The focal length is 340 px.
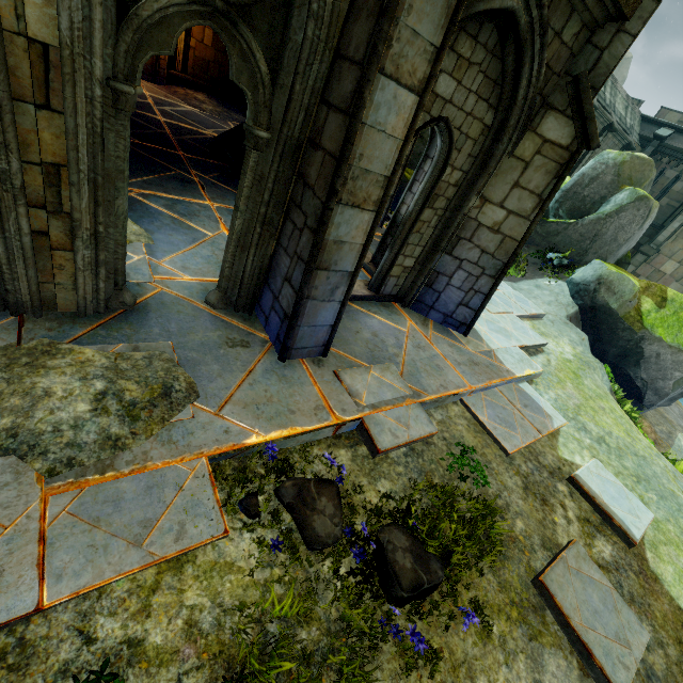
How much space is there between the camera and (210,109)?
42.8 feet

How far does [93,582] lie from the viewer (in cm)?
214

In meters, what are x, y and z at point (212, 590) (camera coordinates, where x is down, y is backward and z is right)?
(1.73, -2.37, -0.89)

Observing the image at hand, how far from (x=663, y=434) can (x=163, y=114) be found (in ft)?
80.7

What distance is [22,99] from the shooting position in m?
2.41

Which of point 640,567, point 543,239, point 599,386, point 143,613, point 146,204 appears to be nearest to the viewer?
point 143,613

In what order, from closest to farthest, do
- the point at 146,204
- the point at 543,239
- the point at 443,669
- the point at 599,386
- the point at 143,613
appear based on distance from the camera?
1. the point at 143,613
2. the point at 443,669
3. the point at 146,204
4. the point at 599,386
5. the point at 543,239

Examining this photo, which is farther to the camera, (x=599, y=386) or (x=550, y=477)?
(x=599, y=386)

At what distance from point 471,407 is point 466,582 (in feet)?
8.48

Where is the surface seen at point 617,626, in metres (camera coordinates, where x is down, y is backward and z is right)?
(2.95, -3.53, 2.85)

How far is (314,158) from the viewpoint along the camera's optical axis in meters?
3.47

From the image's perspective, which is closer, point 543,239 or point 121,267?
point 121,267

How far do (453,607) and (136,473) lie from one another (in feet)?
9.92

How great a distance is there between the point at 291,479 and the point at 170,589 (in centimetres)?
116

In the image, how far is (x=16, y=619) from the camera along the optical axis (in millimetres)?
1907

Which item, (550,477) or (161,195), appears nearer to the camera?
(550,477)

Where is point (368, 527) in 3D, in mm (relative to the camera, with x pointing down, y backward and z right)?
(1818, -3334, 266)

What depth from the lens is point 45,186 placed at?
280 cm

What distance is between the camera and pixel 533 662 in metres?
3.10

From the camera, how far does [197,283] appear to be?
481cm

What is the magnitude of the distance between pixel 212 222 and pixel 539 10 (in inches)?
216

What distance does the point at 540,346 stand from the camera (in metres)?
8.52

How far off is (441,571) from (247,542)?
5.88 feet
